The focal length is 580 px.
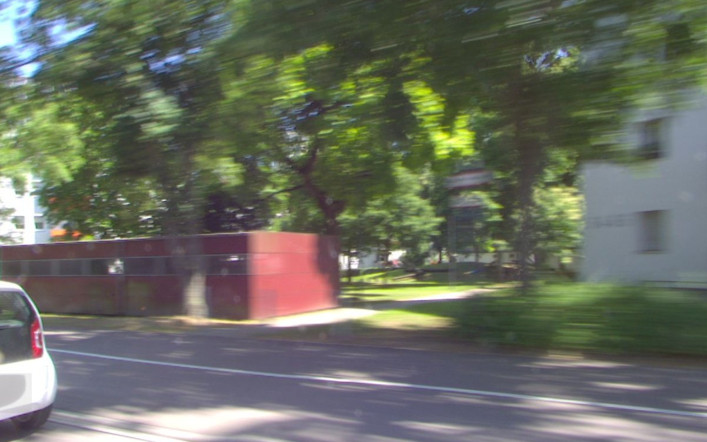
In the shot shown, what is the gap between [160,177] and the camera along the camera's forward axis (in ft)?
43.2

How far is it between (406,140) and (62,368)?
790cm

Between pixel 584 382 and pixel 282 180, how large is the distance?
23741 millimetres

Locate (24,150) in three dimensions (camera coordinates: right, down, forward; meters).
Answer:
(-11.89, -2.51, 19.93)

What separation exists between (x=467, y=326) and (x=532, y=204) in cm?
212

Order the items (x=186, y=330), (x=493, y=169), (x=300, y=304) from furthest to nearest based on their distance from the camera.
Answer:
(x=493, y=169) → (x=300, y=304) → (x=186, y=330)

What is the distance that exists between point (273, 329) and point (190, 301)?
90.7 inches

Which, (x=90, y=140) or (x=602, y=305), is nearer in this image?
(x=602, y=305)

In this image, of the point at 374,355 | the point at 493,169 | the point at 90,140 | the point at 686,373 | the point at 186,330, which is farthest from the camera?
the point at 493,169

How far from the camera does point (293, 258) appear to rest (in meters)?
16.5

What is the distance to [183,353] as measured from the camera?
8999 millimetres

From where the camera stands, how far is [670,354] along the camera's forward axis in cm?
817

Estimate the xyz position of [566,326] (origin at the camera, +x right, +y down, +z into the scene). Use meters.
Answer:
(2.96, 1.44, 8.44)

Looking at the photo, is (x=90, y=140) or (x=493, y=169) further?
(x=493, y=169)

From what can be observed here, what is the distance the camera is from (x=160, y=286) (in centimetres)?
1597

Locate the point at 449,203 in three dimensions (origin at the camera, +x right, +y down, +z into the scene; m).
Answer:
(6.17, -1.03, 39.30)

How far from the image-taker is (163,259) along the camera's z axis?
52.4 feet

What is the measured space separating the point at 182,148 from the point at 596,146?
928 centimetres

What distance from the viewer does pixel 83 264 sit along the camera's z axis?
1732cm

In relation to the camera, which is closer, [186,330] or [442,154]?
[186,330]

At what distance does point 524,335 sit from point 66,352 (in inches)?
250

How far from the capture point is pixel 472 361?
8.22 metres

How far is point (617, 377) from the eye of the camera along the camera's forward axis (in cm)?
718
